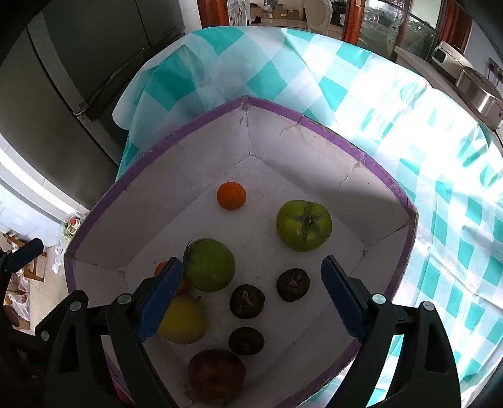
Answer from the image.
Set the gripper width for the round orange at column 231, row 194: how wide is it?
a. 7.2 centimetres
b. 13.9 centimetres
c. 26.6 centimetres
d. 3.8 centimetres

d. 3.8 centimetres

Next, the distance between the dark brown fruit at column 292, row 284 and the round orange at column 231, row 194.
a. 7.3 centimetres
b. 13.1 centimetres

b. 13.1 centimetres

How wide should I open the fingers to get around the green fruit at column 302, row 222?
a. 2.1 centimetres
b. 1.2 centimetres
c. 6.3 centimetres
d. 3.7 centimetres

c. 6.3 centimetres

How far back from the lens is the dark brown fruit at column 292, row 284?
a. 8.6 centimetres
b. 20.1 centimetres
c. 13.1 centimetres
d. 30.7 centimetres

b. 20.1 centimetres

